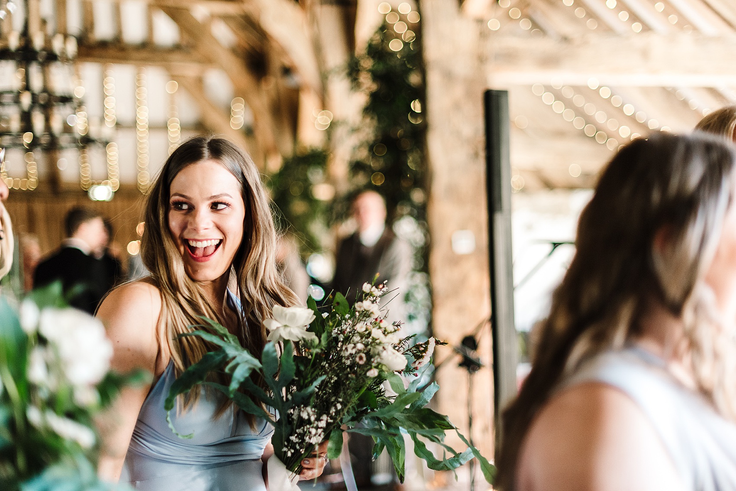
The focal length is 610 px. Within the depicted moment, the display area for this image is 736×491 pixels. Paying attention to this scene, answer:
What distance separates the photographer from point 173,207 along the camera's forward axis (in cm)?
135

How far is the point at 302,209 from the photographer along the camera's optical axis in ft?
22.7

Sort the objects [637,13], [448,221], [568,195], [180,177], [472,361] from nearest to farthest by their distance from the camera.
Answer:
[180,177] < [472,361] < [448,221] < [637,13] < [568,195]

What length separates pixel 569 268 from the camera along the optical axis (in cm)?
86

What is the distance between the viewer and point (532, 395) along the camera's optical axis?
83cm

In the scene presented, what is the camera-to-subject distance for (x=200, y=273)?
136 cm

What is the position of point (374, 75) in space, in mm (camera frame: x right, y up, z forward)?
(44, 1202, 4301)

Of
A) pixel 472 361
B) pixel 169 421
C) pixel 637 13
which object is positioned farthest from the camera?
pixel 637 13

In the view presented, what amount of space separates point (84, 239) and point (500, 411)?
401 cm

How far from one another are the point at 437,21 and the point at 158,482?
127 inches

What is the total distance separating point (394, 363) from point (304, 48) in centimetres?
542

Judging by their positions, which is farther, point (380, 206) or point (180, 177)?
point (380, 206)

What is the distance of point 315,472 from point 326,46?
206 inches

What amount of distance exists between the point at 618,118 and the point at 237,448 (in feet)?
25.4

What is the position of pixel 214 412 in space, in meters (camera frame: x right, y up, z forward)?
(-0.31, -0.33, 1.21)

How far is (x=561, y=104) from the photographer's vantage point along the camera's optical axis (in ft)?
29.6

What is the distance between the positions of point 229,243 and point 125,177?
14.6 m

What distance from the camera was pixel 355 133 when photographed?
184 inches

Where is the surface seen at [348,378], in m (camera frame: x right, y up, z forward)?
(-0.04, -0.25, 1.15)

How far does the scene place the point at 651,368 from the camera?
768 mm

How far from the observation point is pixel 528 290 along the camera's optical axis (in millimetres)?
6629

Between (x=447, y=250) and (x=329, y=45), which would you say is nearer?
(x=447, y=250)
